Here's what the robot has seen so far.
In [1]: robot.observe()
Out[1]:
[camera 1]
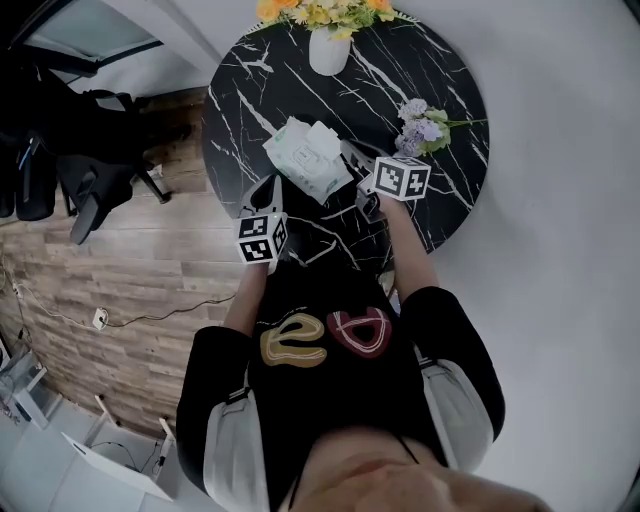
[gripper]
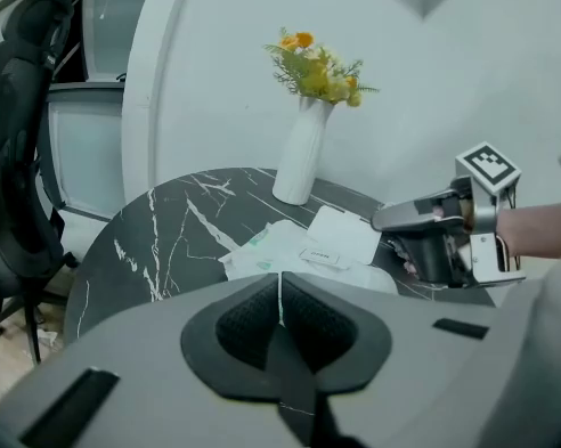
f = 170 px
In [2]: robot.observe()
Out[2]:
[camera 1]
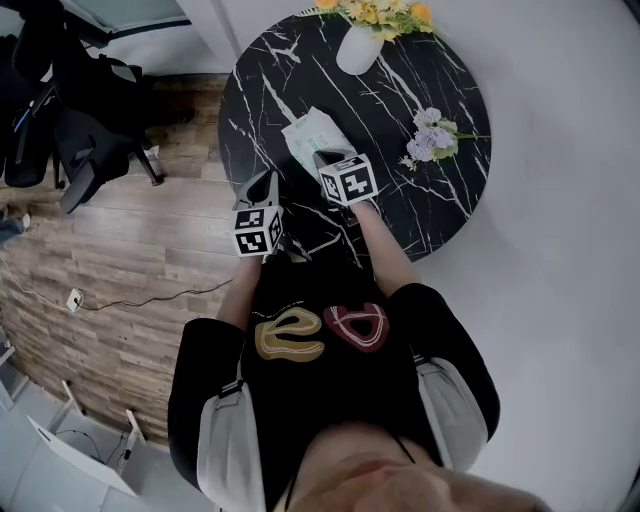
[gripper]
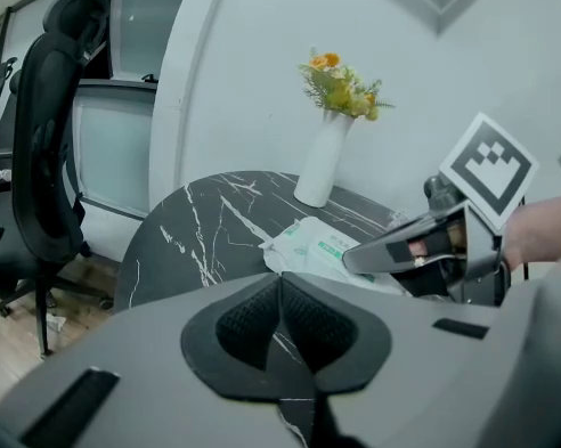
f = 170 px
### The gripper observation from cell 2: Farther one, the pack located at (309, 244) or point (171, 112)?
Point (171, 112).

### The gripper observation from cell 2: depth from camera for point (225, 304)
2.9 inches.

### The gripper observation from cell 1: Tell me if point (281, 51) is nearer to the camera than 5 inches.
No.

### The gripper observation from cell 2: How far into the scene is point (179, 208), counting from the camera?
10.8 inches.

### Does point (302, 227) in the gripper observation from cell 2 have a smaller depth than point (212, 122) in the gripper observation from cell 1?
Yes.

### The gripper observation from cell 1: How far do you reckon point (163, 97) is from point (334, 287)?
26.6 inches.

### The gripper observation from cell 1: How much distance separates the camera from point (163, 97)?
15.7 inches.

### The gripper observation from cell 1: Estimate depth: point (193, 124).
18.7 inches.

